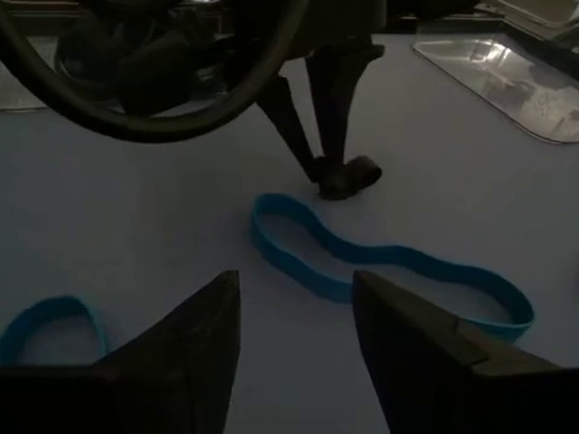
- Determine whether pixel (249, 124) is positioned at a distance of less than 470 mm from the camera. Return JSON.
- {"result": true}
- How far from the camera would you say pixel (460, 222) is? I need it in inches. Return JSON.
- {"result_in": 10.5}
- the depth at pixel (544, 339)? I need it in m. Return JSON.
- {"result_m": 0.209}
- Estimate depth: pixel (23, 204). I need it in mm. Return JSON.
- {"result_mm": 225}
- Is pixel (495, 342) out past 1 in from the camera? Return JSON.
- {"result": true}
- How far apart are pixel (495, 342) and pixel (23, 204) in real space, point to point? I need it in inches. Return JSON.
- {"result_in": 9.9}
